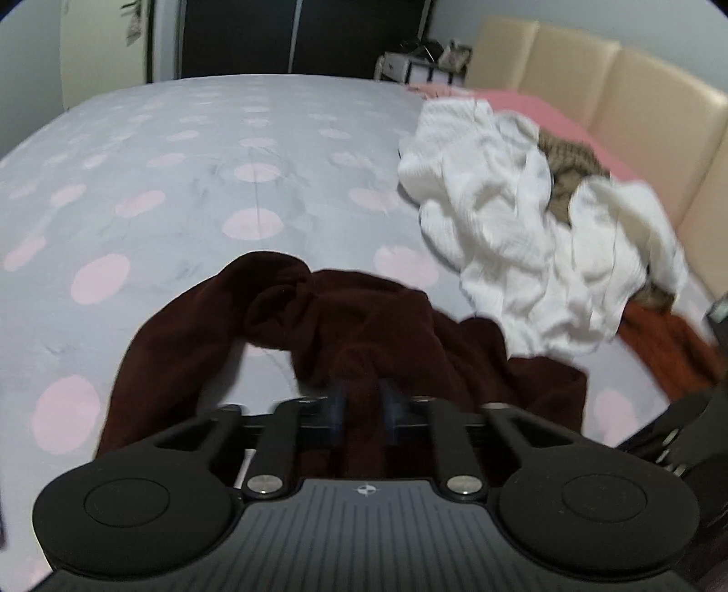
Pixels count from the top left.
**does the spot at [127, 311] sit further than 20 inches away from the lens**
No.

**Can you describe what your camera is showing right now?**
A dark brown garment lies crumpled on a pale bed with pink polka dots, with white and other coloured fabrics piled along the right side and a black gripper in the foreground.

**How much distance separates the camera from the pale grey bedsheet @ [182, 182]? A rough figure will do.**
About 16 inches.

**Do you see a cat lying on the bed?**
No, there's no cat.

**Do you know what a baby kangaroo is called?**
A joey.

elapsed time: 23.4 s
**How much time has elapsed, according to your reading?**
The elapsed time is 23.4 seconds.

